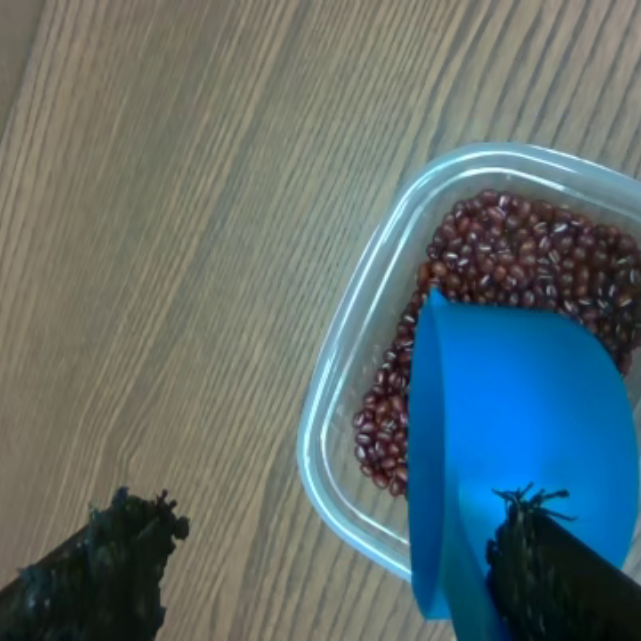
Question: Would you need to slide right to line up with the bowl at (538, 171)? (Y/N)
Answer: Y.

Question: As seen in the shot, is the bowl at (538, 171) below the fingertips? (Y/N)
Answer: N.

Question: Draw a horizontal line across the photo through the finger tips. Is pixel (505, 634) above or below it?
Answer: Below.

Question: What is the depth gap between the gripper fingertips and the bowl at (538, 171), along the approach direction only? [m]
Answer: Around 0.129m.

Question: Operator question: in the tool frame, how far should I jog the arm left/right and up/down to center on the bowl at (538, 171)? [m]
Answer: 0.068m right, then 0.035m up.

